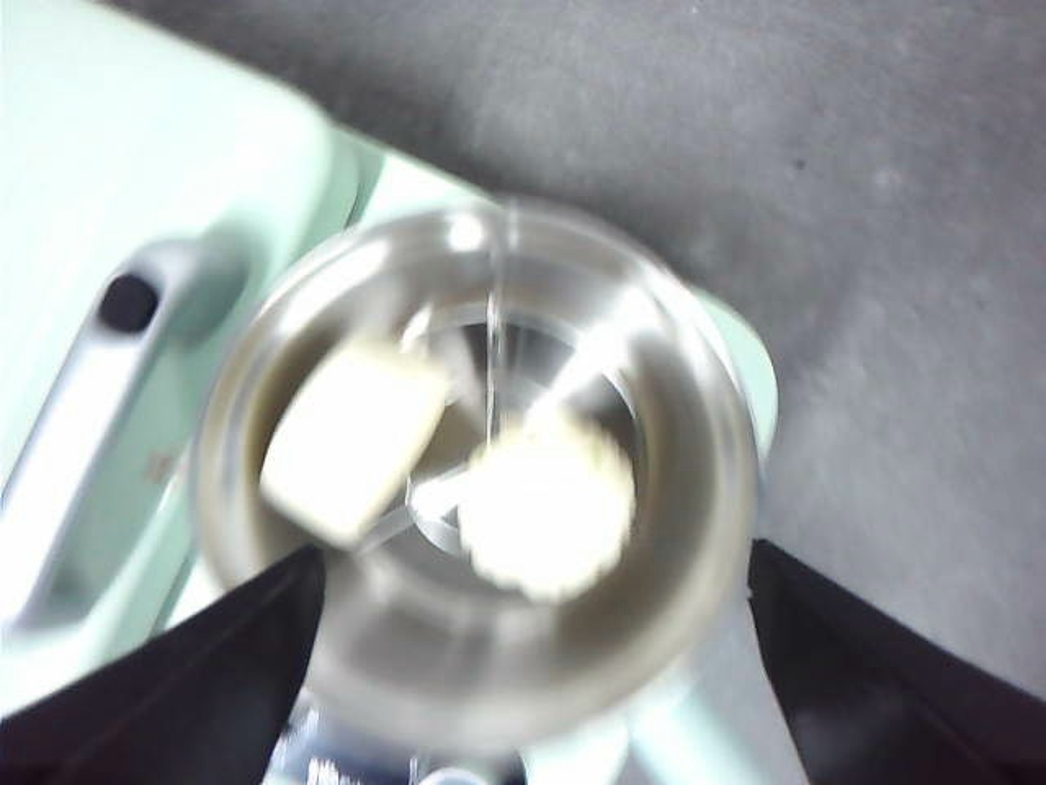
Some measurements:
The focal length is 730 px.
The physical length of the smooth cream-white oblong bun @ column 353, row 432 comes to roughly 6 centimetres.
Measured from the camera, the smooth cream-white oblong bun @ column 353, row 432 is 22 centimetres away.
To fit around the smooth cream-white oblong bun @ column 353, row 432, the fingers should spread 4 centimetres.
